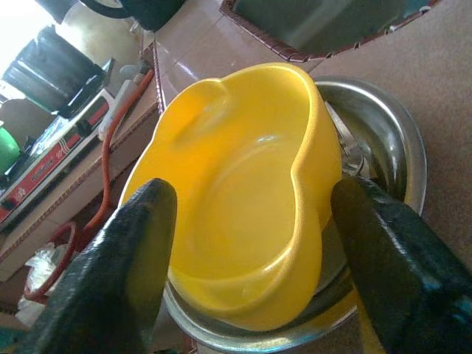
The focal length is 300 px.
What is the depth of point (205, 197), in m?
0.18
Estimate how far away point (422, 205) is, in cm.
11.2
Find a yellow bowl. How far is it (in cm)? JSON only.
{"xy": [244, 184], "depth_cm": 16.7}
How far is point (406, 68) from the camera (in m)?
0.16
